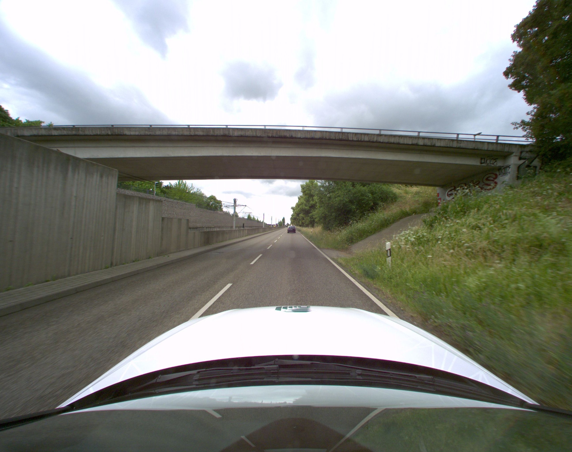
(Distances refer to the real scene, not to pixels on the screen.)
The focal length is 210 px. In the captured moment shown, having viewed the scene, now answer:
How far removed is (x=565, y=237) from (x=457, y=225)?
107 inches

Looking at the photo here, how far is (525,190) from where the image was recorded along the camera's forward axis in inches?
302

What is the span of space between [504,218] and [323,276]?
5.26m

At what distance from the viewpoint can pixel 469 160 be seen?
10720 mm

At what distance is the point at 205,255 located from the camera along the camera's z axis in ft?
38.6

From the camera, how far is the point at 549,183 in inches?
353

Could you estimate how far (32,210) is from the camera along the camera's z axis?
4.99 metres

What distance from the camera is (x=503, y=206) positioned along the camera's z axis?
6737mm

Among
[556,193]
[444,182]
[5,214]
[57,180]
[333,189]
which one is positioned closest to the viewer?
[5,214]

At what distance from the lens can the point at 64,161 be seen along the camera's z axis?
5.69 metres

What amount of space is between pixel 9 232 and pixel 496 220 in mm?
12277

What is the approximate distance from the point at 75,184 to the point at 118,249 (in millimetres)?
2450

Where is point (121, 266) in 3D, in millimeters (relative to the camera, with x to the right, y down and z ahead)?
(-5778, 1404, 7358)

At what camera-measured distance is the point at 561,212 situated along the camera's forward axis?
585 centimetres

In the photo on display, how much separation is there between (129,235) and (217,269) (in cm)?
358

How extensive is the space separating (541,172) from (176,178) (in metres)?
20.4

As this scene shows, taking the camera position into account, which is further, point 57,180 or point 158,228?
point 158,228

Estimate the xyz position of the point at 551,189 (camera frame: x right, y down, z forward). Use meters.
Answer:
(9.83, -1.29, 8.04)

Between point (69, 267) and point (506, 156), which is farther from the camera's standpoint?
point (506, 156)

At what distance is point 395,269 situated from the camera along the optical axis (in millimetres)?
6092

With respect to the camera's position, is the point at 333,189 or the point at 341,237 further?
the point at 333,189

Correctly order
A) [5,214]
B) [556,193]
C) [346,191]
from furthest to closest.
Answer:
[346,191] → [556,193] → [5,214]

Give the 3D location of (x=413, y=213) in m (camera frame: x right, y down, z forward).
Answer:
(8.91, -0.82, 15.47)
